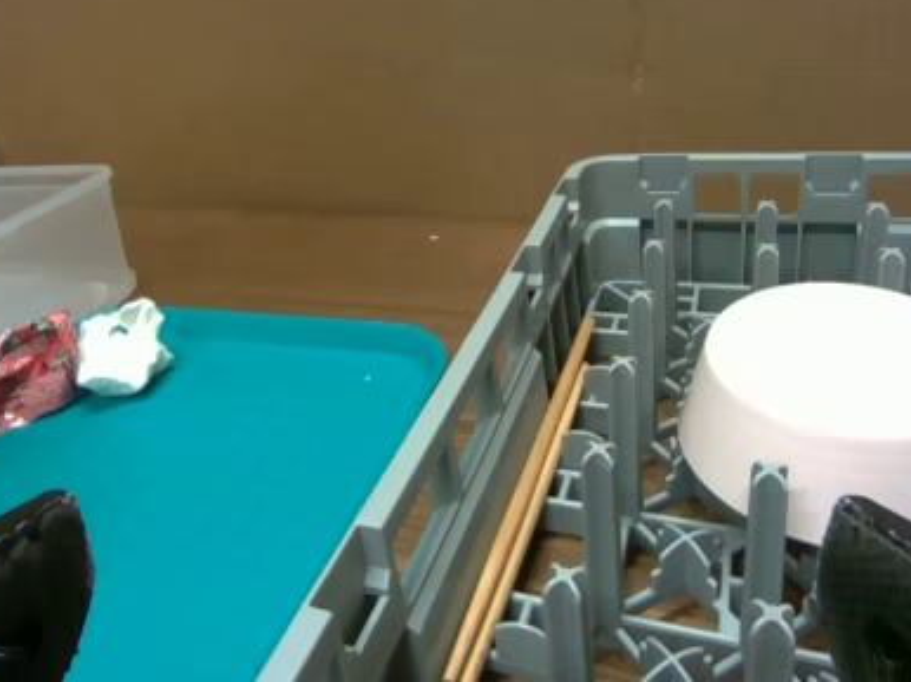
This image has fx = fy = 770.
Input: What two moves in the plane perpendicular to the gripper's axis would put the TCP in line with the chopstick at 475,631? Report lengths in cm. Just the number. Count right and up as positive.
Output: (+0.8, -15.5)
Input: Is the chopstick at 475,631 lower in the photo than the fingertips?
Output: yes
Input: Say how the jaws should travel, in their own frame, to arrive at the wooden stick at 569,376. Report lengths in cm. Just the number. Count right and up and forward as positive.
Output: (+5.9, -14.9, +26.1)
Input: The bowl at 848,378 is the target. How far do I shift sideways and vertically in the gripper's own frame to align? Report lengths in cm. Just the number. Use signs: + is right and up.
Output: (+13.4, -7.5)
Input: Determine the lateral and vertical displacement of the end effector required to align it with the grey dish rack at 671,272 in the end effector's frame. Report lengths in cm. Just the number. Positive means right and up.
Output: (+12.6, -12.3)
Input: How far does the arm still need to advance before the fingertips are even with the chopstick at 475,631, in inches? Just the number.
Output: 4.4
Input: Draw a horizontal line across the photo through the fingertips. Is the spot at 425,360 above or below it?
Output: above
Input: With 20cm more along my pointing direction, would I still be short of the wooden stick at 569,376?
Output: yes
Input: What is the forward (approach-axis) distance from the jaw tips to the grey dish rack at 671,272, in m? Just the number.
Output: 0.330
